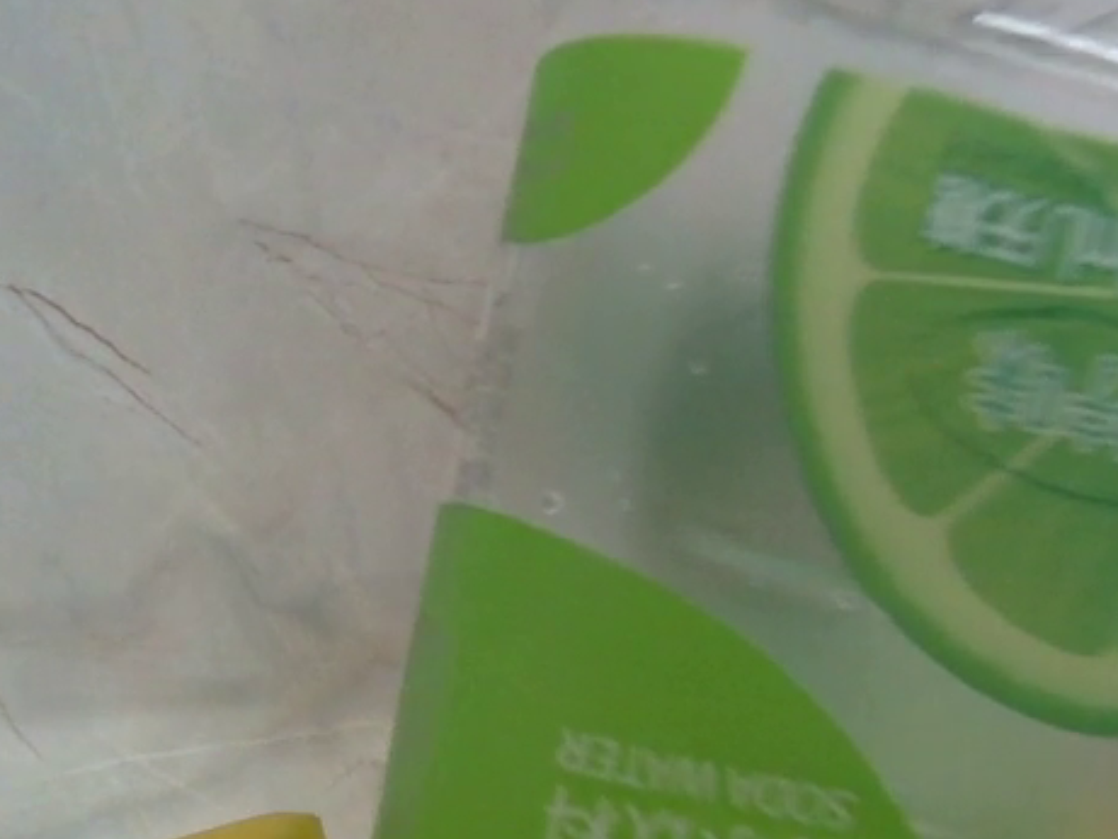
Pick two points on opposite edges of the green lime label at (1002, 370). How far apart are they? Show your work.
True size ≈ 3.1 cm
Opposite edges: (926, 648), (1067, 134)
Size in the image = sqrt((1067 - 926)^2 + (648 - 134)^2) = 533 px
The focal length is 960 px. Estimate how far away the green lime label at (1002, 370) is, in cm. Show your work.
Distance from the camera = focal length * true size / size in the image = 960 * 3.1 / 533 = 5.6 cm
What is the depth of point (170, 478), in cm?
10.8
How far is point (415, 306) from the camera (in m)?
0.108
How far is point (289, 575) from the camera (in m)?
0.110
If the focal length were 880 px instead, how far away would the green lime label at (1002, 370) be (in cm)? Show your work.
Distance from the camera = focal length * true size / size in the image = 880 * 3.1 / 533 = 5.1 cm
